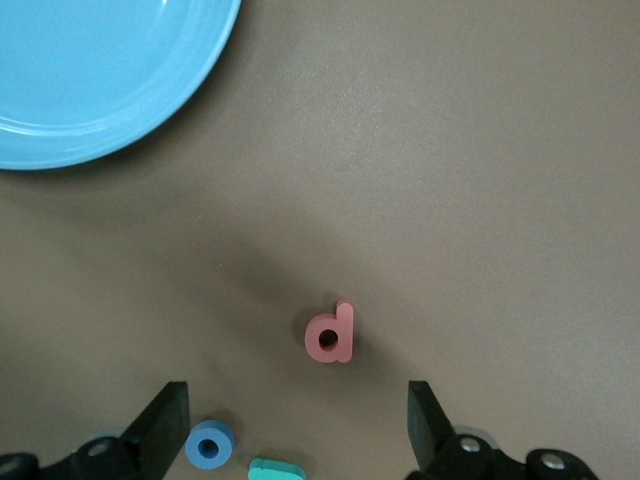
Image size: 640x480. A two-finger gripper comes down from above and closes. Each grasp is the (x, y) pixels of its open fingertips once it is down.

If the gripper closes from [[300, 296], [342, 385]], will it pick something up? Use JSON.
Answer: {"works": true}

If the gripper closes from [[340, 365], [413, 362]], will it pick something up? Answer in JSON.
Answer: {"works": false, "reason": "finger_hits_object"}

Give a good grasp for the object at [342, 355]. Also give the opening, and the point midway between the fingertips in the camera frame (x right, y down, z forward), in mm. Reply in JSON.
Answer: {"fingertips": [[291, 337], [365, 329]], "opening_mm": 40, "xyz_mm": [3, 47, 206]}

